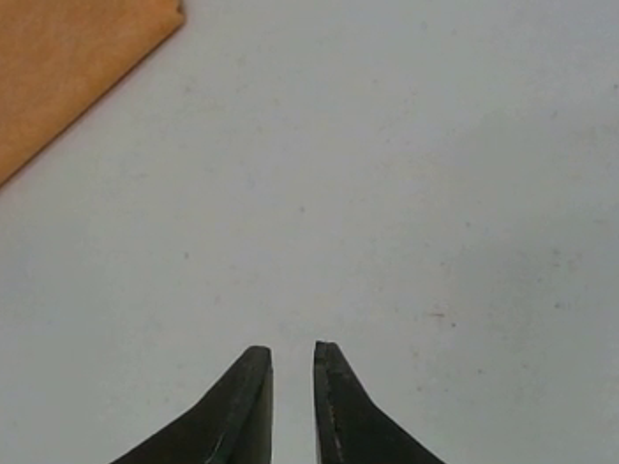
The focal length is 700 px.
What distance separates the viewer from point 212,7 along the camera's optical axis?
1.585 ft

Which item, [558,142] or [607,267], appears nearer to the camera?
[607,267]

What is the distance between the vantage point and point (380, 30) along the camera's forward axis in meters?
0.382

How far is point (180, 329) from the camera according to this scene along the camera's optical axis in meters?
0.389

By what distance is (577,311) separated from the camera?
0.890 feet

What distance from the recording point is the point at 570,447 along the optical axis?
253mm

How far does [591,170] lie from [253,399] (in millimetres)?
224

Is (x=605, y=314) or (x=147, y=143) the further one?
(x=147, y=143)

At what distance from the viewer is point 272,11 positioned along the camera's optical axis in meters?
0.442

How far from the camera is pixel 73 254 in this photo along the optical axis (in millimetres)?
472

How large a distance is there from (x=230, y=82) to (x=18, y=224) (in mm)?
209

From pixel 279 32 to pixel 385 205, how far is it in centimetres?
15.0

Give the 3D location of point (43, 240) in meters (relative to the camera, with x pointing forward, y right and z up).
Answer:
(0.500, -0.190, -0.007)

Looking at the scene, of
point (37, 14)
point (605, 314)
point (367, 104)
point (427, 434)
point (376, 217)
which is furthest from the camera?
point (37, 14)

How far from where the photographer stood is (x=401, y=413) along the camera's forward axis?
29.6 cm

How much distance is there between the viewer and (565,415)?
25.9 cm

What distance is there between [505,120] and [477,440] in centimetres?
14.3

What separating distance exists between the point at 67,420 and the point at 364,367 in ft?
0.664

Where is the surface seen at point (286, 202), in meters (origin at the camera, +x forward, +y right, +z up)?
(0.379, -0.012, 0.016)

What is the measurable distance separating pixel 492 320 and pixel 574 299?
0.034 metres

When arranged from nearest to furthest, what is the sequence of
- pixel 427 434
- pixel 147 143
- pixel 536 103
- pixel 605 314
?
pixel 605 314 < pixel 427 434 < pixel 536 103 < pixel 147 143

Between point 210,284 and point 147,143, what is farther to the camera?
point 147,143

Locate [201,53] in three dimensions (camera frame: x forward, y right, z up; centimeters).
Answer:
(46.9, -7.1, 11.8)
